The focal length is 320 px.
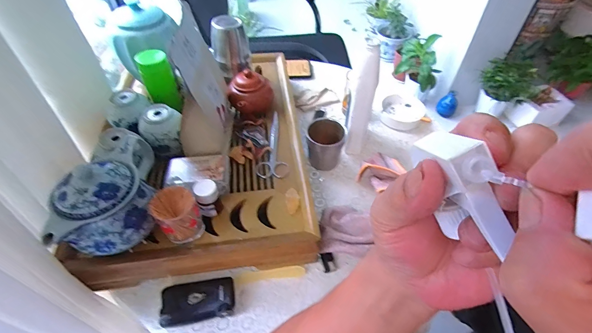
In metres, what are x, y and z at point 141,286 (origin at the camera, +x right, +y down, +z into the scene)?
(-0.206, 0.161, 0.435)

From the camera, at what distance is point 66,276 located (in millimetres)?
358

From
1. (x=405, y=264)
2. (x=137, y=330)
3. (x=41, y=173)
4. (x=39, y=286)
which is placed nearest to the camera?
(x=405, y=264)

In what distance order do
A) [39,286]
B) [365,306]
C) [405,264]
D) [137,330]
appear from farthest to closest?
[137,330] > [39,286] > [365,306] > [405,264]

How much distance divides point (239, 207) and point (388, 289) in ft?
0.90

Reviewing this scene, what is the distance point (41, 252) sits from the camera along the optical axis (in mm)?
314

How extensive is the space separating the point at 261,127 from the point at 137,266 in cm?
28.0

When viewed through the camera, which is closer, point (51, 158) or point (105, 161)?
point (105, 161)

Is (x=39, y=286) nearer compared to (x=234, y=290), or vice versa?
(x=39, y=286)

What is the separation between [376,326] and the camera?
0.760 feet

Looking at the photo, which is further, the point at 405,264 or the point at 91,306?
the point at 91,306

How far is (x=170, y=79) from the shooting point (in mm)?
558

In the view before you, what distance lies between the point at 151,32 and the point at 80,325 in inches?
18.11

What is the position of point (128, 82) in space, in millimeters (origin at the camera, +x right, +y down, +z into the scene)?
(-332, -166, 650)

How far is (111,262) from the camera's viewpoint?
1.278 ft

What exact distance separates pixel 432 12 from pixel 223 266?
7.653 ft

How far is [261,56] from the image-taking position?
26.36 inches

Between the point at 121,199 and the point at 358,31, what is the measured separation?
2280 mm

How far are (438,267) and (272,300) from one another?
0.29 m

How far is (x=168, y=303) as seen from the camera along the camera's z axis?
40.1 cm

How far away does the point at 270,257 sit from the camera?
0.42 meters

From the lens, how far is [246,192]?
1.530 feet

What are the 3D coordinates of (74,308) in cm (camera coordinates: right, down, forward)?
(-24.8, 16.0, 36.7)
